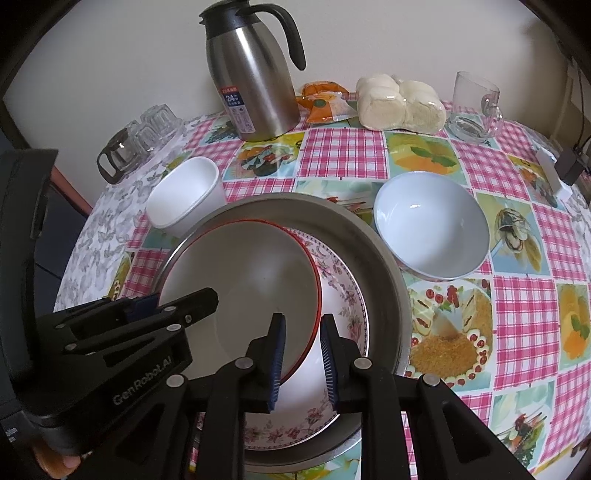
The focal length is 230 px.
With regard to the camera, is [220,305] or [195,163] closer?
[220,305]

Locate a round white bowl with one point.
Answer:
[428,225]

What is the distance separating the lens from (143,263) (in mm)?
288

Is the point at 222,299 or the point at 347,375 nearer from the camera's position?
the point at 347,375

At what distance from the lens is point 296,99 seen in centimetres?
35.9

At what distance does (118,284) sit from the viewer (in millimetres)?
284

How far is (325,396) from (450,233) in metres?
0.190

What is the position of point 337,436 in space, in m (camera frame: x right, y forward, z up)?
(0.023, 0.108, -0.110)

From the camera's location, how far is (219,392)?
6.0 cm

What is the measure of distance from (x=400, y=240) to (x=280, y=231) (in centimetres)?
12.8

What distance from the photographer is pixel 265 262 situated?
0.159 m

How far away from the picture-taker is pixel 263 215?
20.4 centimetres

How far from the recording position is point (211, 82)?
0.412 m

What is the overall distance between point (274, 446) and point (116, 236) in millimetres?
451

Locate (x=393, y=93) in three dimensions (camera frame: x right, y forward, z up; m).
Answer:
(0.138, 0.247, 0.245)

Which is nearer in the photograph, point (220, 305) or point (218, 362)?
point (218, 362)

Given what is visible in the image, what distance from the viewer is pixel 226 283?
0.169m

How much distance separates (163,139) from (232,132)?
0.213 m
